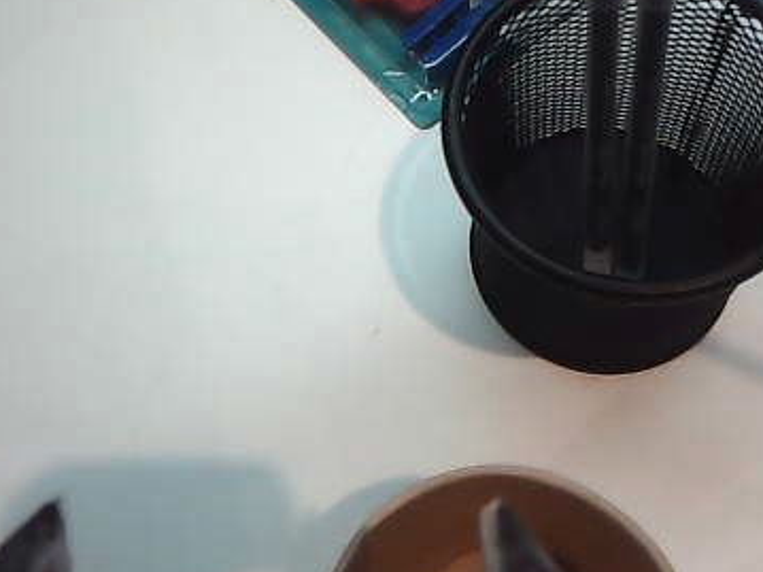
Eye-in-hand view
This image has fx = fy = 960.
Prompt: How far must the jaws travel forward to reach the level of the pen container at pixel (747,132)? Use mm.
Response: 173

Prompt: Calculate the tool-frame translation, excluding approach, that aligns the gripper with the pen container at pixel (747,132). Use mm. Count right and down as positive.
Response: 112, 44

